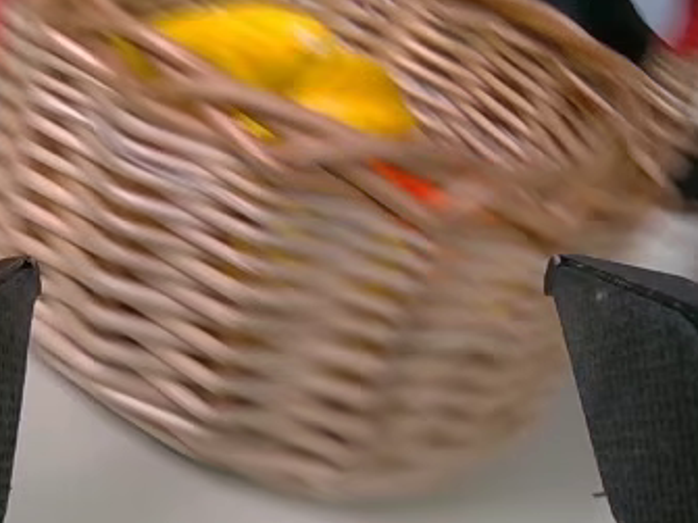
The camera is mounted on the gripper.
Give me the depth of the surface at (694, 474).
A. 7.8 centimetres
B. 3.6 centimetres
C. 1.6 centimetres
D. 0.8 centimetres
A
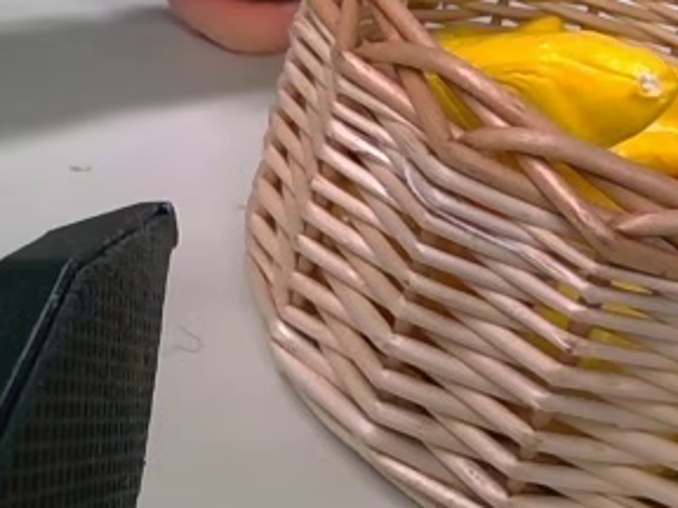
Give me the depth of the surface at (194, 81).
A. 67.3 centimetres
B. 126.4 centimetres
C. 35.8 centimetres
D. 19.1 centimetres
C
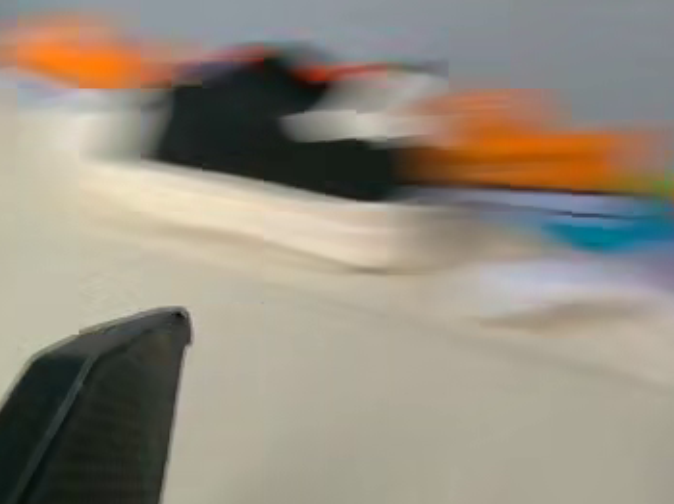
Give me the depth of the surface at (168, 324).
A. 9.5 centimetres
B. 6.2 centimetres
A
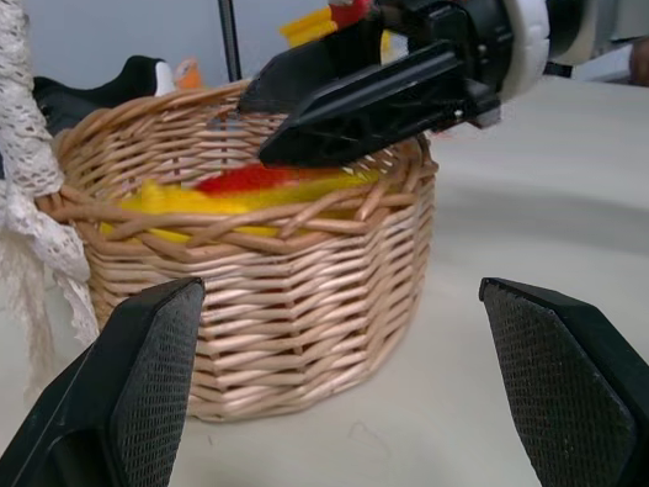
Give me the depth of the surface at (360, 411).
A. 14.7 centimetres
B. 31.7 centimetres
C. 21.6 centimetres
C
